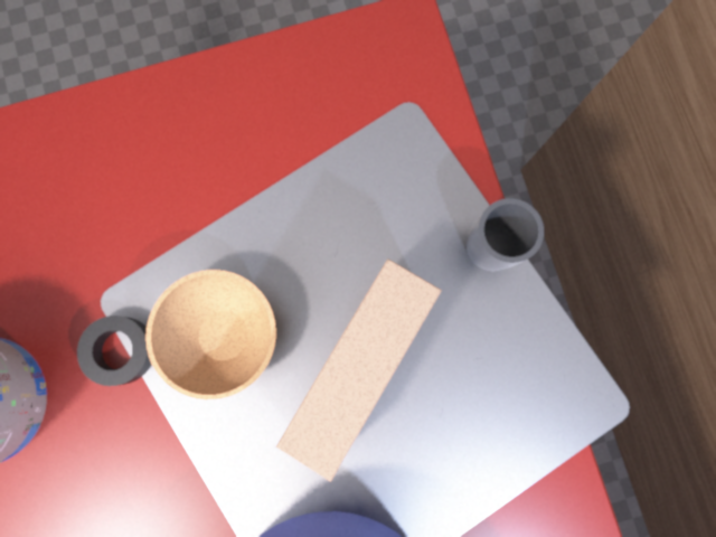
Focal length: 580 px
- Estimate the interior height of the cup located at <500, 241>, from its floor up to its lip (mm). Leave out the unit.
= 59
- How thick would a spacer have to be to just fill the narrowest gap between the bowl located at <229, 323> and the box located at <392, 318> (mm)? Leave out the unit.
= 38
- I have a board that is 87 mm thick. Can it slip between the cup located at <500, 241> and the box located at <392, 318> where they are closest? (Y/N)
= N
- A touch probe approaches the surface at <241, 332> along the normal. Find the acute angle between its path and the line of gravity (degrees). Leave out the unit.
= 1
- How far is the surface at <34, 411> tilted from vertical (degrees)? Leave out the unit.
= 4
